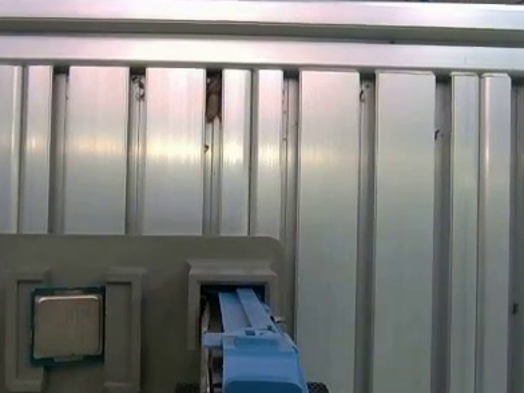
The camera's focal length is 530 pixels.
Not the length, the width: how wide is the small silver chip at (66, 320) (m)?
About 0.032 metres

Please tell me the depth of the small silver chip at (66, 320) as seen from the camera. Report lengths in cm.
About 25.4 centimetres

